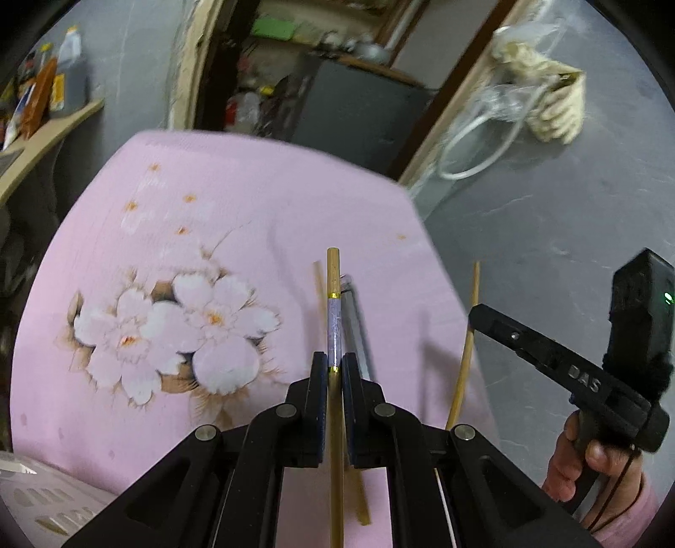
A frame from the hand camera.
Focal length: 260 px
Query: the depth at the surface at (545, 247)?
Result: 0.452 m
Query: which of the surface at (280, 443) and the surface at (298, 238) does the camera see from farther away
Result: The surface at (298, 238)
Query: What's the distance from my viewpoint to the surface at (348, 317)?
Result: 0.219 m
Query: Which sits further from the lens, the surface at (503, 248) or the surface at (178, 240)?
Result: The surface at (503, 248)
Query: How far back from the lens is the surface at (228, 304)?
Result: 0.194 m
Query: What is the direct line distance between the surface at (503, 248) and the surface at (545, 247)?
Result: 0.129 m
